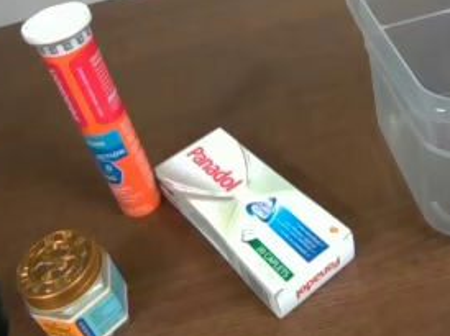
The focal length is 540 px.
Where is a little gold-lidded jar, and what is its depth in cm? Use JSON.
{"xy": [71, 282], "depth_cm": 24.3}
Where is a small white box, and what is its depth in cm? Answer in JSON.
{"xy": [283, 241], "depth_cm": 26.7}
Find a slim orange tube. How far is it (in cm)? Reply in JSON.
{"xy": [56, 30], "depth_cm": 25.5}
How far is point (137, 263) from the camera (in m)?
0.304
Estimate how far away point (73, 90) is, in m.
0.270
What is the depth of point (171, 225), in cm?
32.2
